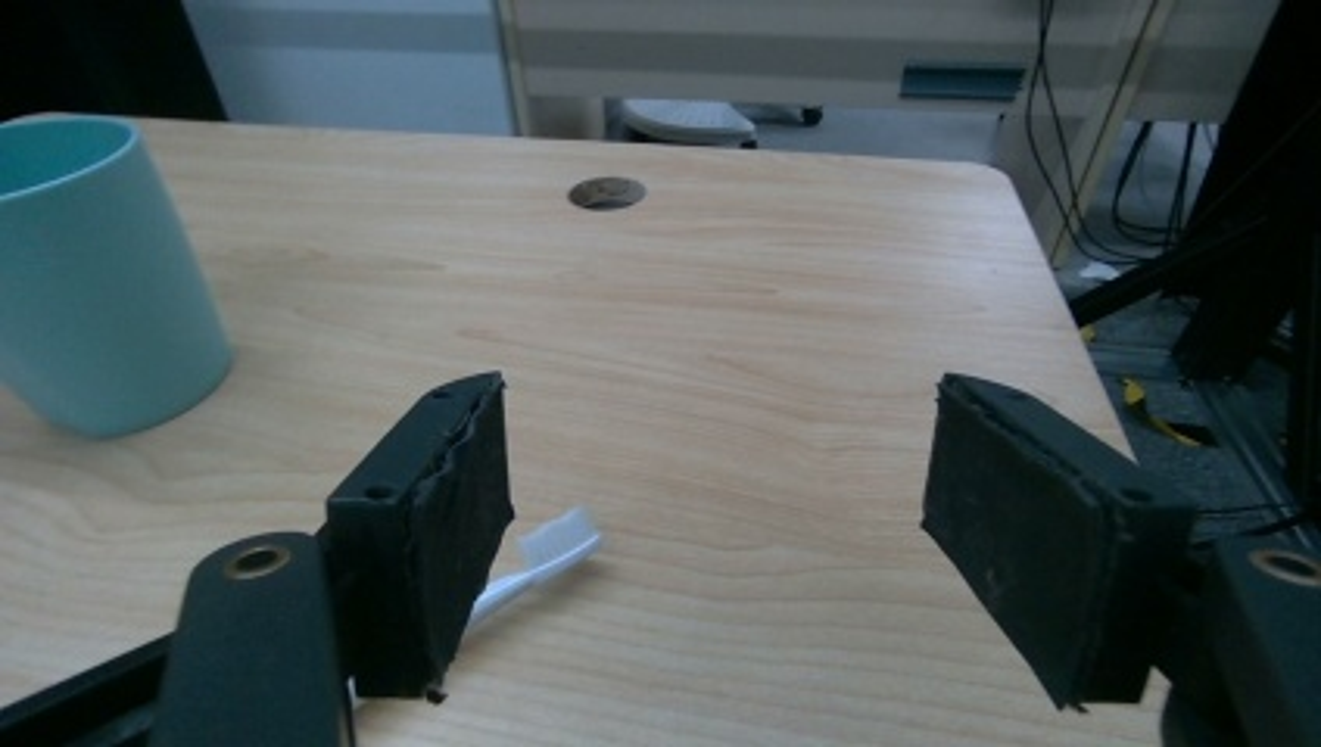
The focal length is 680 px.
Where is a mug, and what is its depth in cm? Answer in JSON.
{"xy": [95, 281], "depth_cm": 22.9}
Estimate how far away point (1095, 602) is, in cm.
6.8
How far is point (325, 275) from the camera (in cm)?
35.8
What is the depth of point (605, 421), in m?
0.264
